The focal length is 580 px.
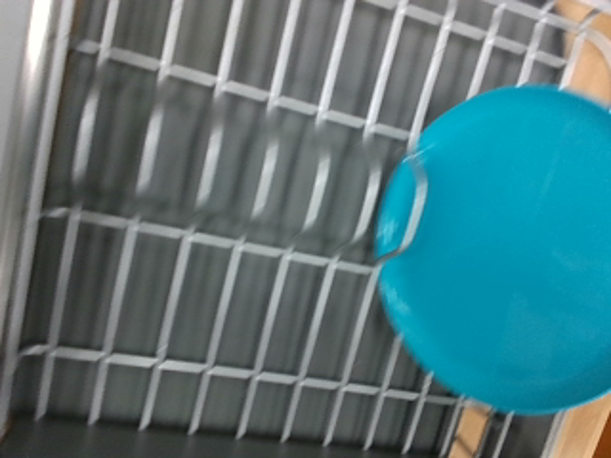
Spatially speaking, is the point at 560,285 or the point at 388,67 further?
the point at 388,67

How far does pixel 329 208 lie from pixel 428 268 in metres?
0.074

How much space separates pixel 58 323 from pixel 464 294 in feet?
0.776

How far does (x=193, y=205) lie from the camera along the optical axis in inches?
14.01

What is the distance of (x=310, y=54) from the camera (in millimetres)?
356

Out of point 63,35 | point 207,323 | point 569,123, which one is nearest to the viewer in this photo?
point 63,35

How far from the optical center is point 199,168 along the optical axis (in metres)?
0.352

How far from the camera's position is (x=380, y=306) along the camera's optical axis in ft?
1.319

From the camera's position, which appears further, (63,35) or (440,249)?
(440,249)

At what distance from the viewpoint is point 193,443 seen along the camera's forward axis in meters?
0.358

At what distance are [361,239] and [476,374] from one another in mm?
112

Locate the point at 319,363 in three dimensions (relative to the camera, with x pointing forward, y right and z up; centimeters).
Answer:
(39.9, 0.3, -9.3)

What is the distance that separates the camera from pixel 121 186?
0.342m

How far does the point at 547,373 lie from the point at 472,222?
93 mm

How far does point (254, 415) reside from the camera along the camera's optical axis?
39.0 cm

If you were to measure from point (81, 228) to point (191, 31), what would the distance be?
13.0cm

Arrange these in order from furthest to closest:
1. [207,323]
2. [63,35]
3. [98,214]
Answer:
1. [207,323]
2. [98,214]
3. [63,35]

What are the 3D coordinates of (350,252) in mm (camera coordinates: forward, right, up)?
(390, 23, -17)

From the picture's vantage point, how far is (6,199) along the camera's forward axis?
0.809ft

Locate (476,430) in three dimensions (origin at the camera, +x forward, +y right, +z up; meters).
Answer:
(0.423, 0.116, -0.146)

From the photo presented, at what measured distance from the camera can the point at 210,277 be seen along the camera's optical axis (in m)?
0.368

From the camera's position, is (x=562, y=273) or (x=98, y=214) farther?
(x=98, y=214)
